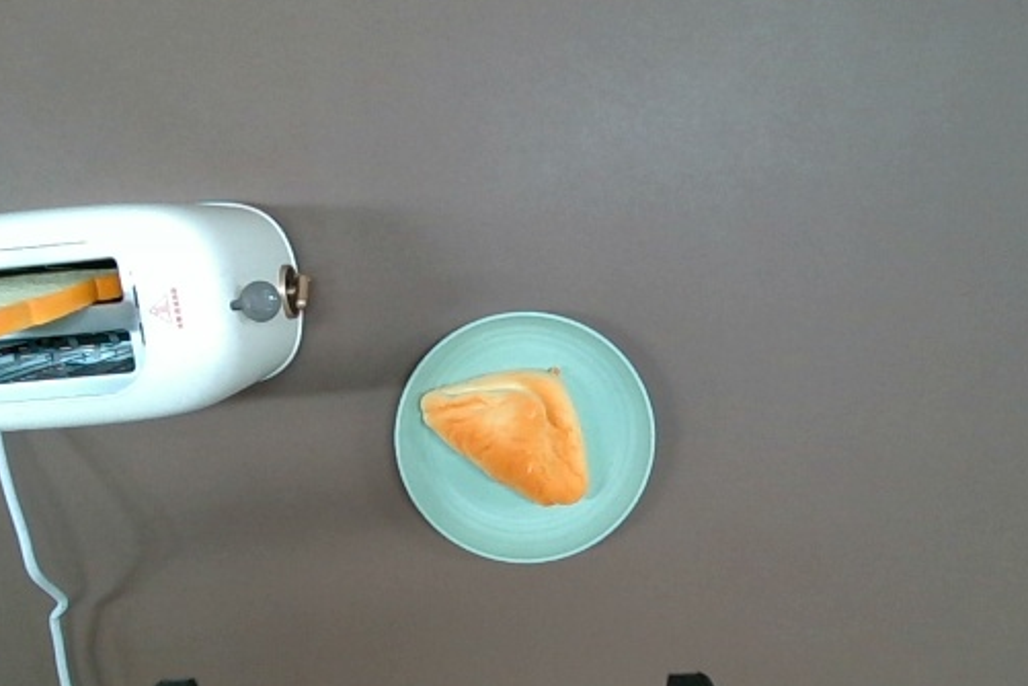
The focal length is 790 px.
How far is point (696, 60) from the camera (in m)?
0.562
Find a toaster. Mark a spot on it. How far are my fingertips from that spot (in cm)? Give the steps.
Where the fingertips would meet: at (441, 670), depth ≈ 15.5 cm
Toaster: at (206, 319), depth ≈ 45.6 cm
Ahead = object depth - fingertip depth = 45.6 - 15.5 = 30.1 cm
Right of the fingertips ≈ -15.5 cm
Down from the fingertips ≈ -9.9 cm
Straight-line distance = √(ahead² + right² + down²) = √(30.1² + (-15.5)² + (-9.9)²) = 35.3 cm
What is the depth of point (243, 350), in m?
0.482
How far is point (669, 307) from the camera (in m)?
0.599
